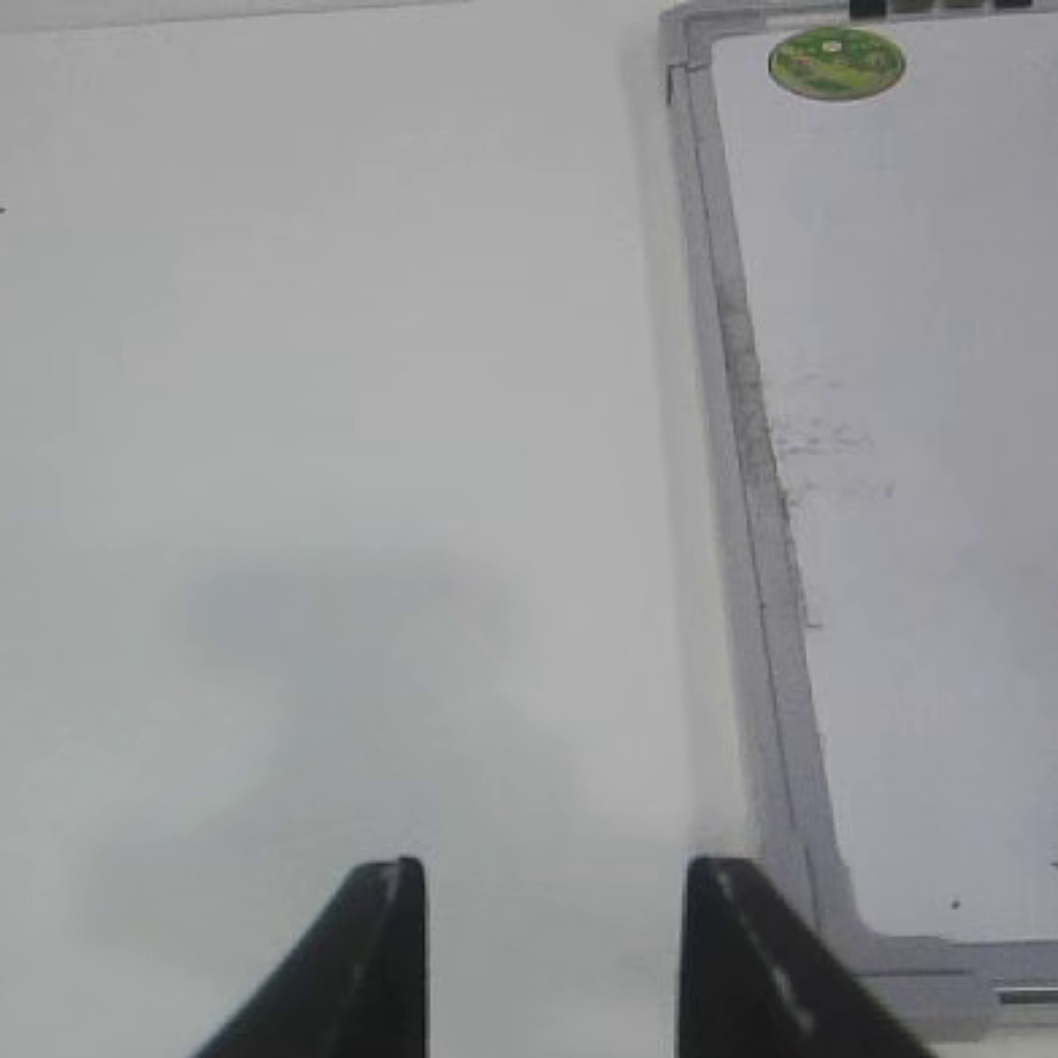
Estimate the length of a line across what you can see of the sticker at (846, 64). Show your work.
Real span ≈ 5.5 cm
Endpoints: (769, 64), (905, 64)
Span in the image = 905 - 769 = 136 px
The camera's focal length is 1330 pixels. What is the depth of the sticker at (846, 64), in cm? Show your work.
Distance from the camera = focal length * real span / span in the image = 1330 * 5.5 / 136 = 53.8 cm
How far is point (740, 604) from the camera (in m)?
0.39
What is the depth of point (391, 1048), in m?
0.10
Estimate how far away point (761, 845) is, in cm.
34.0
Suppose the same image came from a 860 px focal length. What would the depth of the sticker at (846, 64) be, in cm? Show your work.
Distance from the camera = focal length * real span / span in the image = 860 * 5.5 / 136 = 34.8 cm
